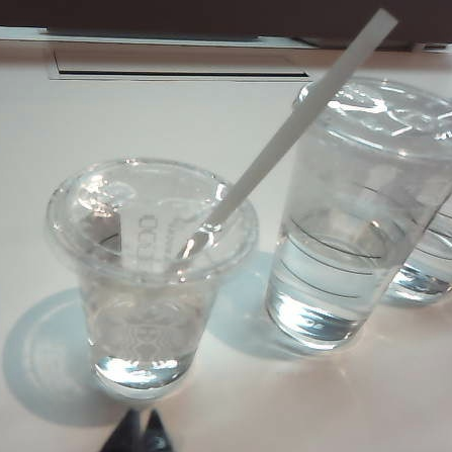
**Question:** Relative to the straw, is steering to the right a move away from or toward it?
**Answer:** toward

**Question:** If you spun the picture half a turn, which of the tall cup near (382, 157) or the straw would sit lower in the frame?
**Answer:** the straw

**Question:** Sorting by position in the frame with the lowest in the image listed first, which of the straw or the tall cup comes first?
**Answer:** the tall cup

